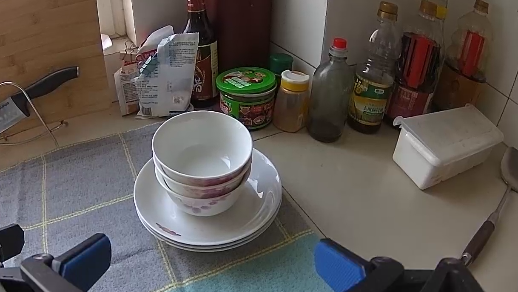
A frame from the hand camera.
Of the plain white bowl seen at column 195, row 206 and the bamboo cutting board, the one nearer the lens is the plain white bowl.
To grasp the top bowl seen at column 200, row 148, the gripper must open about 10.9 centimeters.
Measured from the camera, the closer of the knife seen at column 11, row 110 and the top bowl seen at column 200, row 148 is the top bowl.
